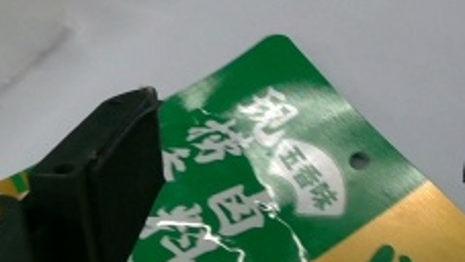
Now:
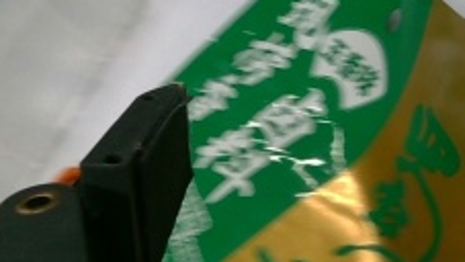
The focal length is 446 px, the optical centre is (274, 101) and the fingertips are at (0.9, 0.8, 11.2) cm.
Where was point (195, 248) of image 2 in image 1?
out of view
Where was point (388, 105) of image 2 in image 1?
[346, 226]
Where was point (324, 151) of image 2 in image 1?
[277, 249]
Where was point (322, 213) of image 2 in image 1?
out of view
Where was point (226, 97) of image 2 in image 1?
[175, 169]
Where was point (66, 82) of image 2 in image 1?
out of view
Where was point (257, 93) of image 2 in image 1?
[209, 173]
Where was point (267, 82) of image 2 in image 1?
[219, 165]
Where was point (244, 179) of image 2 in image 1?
[191, 259]
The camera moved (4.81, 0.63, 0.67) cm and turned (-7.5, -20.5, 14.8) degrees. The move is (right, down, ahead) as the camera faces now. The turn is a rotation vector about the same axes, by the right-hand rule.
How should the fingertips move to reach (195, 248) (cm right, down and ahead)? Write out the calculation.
In image 1: out of view, so can't triangulate
Depth by eye ~ 14.1 cm
Right of the camera = (x - centre x) * depth / focal length = (195 - 274) * 14.1 / 446 = -2.5 cm
Down from the camera = (y - centre y) * depth / focal length = (248 - 101) * 14.1 / 446 = 4.6 cm
Offset = (right, down, depth) - fingertips = (-2.5, 4.6, 14.1) - (0.9, 0.8, 11.2) = (-3.4, 3.8, 2.9) cm
Between the fingers? no
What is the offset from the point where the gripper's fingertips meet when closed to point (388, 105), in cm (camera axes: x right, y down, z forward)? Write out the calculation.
In image 1: (346, 226)
Lens distortion: small
Corrected for the turn = (346, 226) rotated by (7.5, 20.5, -14.8) degrees = (549, 131)
Parallax in x = 549 - 388 = 161 px
Pixels from centre = 549 - 274 = 275 px
Depth = (focal length * move right - pixels from centre * move ahead) / parallax = (446 * 4.81 - 275 * 0.67) / 161 = (2145.26 - 184.25) / 161 = 1961.01 / 161 = 12.2 cm
Right of the camera = (x - centre x) * depth / focal length = (388 - 274) * 12.2 / 446 = 3.1 cm
Down from the camera = (y - centre y) * depth / focal length = (105 - 101) * 12.2 / 446 = 0.1 cm
Offset = (right, down, depth) - fingertips = (3.1, 0.1, 12.2) - (0.9, 0.8, 11.2) = (2.2, -0.7, 1.0) cm
Between the fingers? maybe
